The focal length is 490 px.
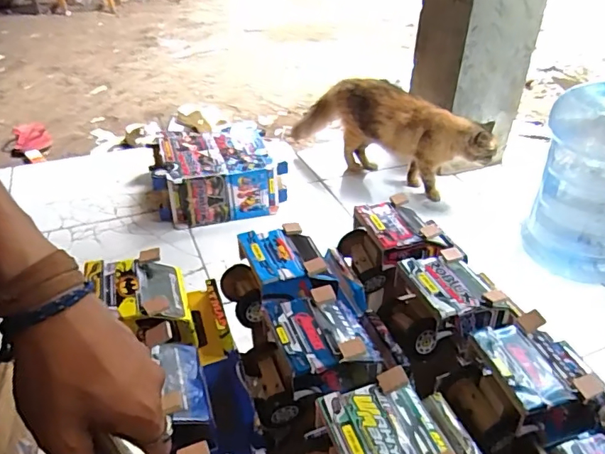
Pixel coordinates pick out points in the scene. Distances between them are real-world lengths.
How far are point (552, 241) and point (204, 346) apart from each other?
79.6 cm

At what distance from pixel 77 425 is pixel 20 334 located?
0.06m

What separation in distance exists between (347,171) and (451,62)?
41.7cm

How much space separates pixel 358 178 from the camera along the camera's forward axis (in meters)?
1.48

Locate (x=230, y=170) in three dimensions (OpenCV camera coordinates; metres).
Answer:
(-0.170, -0.135, 1.190)

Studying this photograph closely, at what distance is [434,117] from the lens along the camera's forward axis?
1220 mm

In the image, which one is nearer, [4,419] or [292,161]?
[4,419]

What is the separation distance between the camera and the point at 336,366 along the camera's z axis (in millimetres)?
468

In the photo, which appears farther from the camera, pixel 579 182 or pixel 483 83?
pixel 483 83

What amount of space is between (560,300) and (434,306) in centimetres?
70.3

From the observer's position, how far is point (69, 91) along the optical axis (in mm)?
2127

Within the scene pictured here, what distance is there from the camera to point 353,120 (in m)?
1.37

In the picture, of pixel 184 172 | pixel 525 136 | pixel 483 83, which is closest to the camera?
pixel 184 172

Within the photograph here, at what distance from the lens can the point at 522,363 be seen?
462 mm

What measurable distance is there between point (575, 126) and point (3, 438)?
3.609ft

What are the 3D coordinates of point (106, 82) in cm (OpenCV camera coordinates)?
(-80.4, -59.1, 210.4)

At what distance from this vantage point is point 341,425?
404mm

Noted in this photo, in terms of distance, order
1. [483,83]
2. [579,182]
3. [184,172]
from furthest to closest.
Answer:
[483,83], [184,172], [579,182]

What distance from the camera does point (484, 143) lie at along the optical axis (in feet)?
3.88

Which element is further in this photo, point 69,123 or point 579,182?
point 69,123

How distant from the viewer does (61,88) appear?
2.14m

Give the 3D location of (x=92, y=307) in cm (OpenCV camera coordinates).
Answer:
(-12.3, 4.8, 29.7)

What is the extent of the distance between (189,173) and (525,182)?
1081 millimetres
